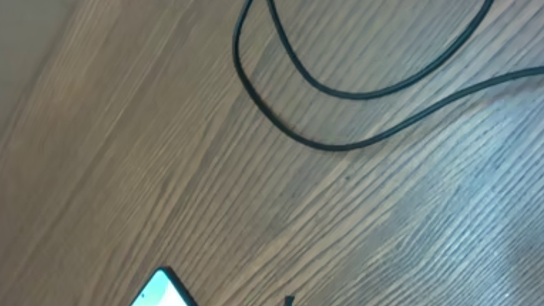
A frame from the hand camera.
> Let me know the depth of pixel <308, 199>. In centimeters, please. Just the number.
35.9
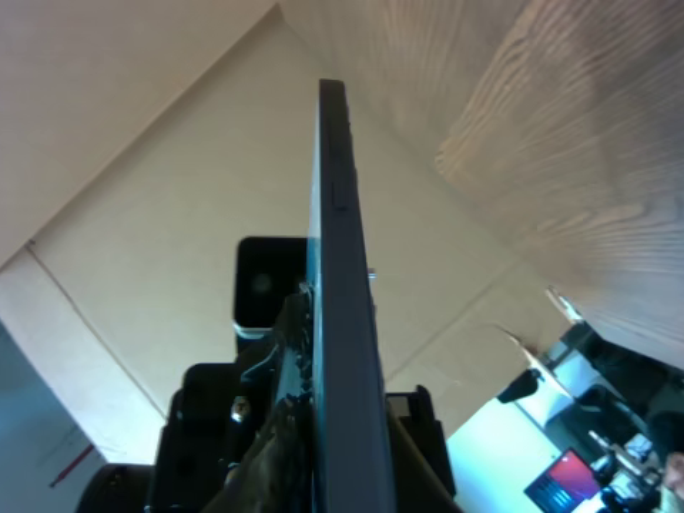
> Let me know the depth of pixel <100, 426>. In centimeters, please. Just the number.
90.1
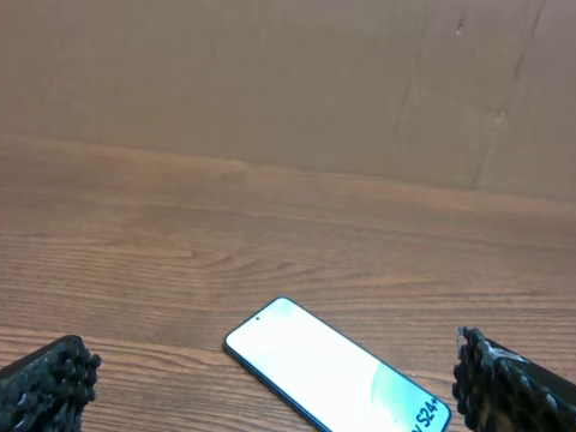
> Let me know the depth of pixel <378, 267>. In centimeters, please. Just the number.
41.8
